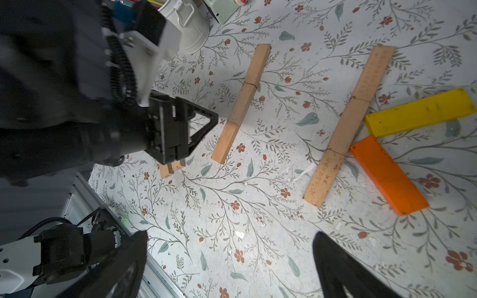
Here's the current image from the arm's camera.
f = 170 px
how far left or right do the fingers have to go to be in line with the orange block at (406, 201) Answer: Best guess: 19.8 centimeters to the right.
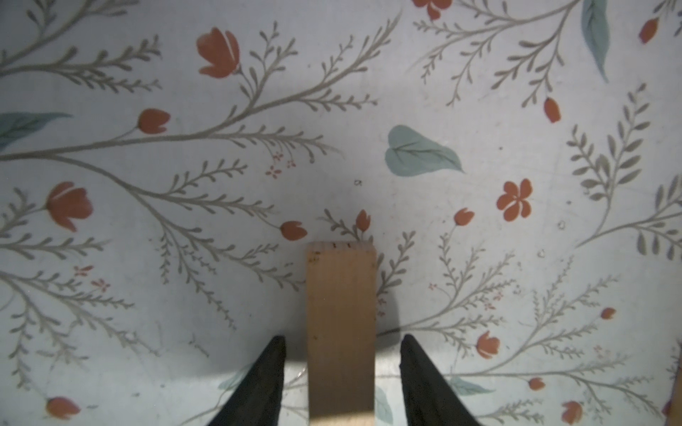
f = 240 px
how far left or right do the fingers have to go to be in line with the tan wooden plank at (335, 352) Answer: Best guess: 0.2 centimeters to the left.
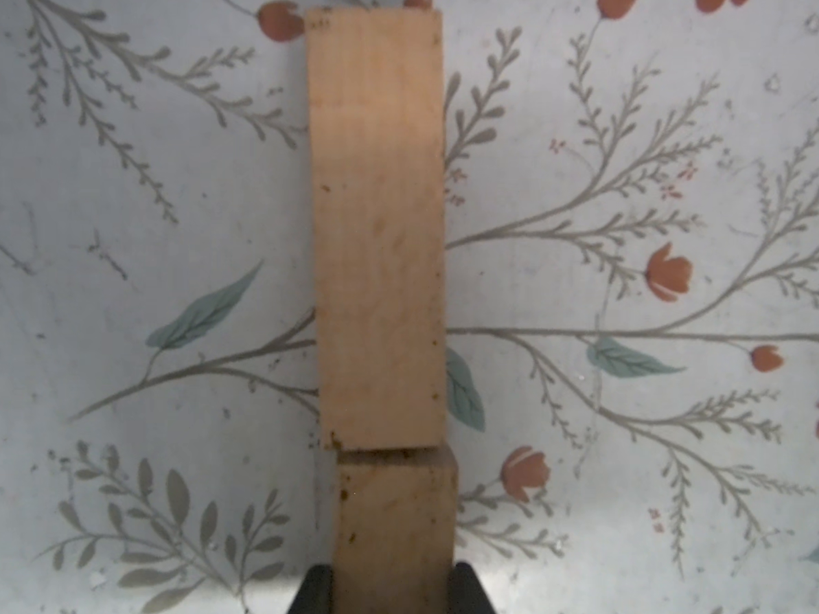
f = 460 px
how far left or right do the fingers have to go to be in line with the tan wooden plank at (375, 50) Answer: Best guess: 0.2 centimeters to the left.
